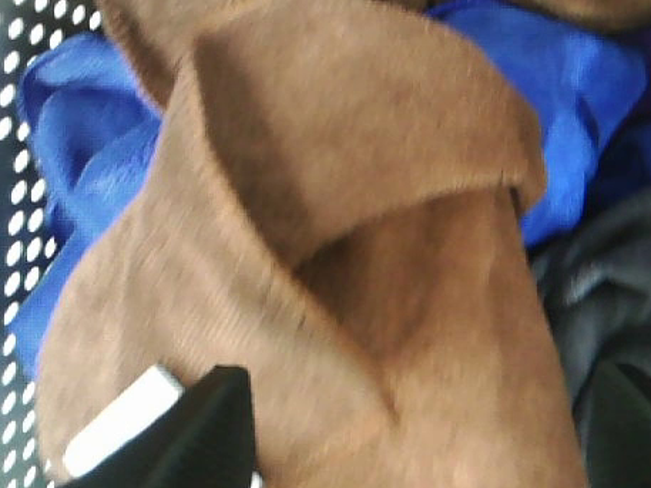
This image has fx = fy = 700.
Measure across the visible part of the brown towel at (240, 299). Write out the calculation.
Real span ≈ 12.3 cm
Edge pixels: (51, 324), (524, 262)
Span in the image = √((524 − 51)² + (324 − 262)²) = 477 px
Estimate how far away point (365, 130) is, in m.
0.166
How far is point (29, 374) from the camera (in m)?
0.228
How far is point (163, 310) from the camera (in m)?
0.153
